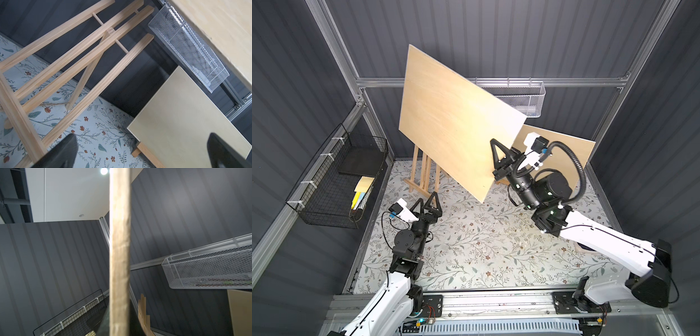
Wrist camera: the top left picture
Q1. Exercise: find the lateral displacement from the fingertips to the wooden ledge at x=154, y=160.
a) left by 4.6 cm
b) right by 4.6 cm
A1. b

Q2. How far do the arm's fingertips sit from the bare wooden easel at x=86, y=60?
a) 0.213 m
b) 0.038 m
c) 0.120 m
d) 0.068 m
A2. a

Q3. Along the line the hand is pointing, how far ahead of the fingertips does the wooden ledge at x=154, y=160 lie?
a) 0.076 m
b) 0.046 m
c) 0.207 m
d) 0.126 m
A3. c

